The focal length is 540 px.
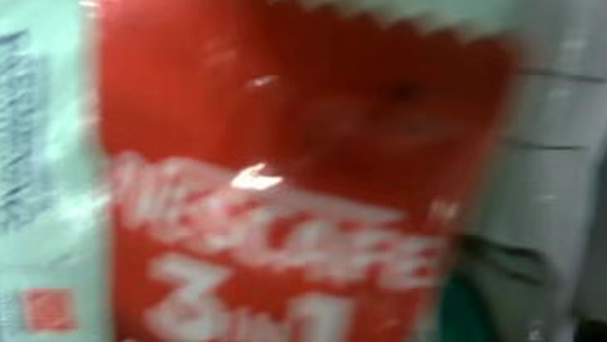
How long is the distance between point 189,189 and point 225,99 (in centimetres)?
1.1

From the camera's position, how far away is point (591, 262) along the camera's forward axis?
0.326 feet

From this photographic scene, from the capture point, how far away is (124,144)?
0.198ft

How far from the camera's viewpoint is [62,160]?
0.201 feet

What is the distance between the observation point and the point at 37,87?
0.06 m

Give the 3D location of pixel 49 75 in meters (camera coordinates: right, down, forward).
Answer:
(-0.029, -0.011, 0.060)

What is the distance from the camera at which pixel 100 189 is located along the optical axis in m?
0.06

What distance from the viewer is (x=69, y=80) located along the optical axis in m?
0.06

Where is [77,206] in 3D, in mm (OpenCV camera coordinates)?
(-26, 4, 62)

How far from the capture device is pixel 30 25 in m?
0.06

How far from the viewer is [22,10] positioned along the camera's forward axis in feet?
0.20

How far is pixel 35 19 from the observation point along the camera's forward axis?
0.06m

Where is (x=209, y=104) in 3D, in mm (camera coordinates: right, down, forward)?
(-10, -7, 59)
